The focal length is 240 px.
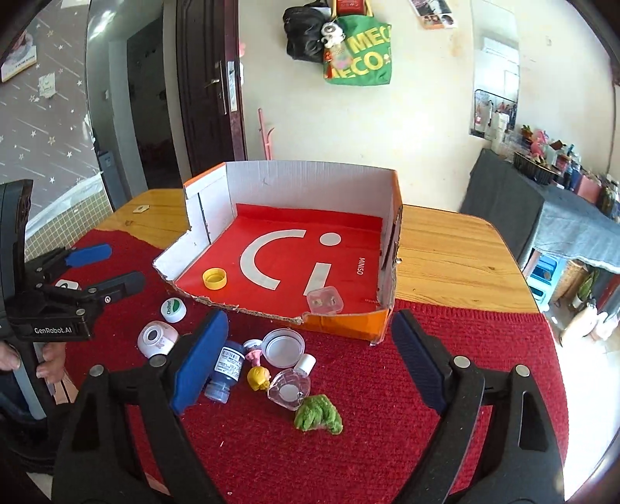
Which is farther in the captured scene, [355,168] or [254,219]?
[254,219]

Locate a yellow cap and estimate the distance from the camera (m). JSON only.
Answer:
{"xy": [215, 278], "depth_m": 0.287}

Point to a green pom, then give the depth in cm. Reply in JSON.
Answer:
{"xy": [319, 414], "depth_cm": 14.7}

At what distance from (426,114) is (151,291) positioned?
134.1cm

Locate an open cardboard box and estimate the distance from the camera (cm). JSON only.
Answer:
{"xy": [310, 182], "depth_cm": 36.4}

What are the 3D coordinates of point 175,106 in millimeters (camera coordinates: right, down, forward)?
(-985, -1045, 1344)

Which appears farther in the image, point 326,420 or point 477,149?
point 477,149

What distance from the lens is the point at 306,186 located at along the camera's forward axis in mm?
368

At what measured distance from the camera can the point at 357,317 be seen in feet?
0.61

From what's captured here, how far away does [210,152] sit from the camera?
1185 millimetres

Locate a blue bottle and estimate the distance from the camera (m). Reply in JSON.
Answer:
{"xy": [227, 370], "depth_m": 0.176}

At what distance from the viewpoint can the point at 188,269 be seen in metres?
0.31

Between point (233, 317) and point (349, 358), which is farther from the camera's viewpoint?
point (233, 317)

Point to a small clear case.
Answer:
[326, 301]

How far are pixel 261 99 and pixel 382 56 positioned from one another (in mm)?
736

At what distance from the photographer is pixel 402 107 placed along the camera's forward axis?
3.358 ft

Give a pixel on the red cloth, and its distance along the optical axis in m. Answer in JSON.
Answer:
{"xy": [388, 427], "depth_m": 0.149}

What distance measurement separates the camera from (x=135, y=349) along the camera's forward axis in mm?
206

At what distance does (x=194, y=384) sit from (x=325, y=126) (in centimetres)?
136.3

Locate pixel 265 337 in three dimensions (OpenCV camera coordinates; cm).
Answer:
(-4.1, 8.8, 21.7)

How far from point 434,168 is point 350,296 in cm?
122.1

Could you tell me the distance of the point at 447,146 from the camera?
1060 millimetres

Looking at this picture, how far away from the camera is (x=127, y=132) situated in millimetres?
1807
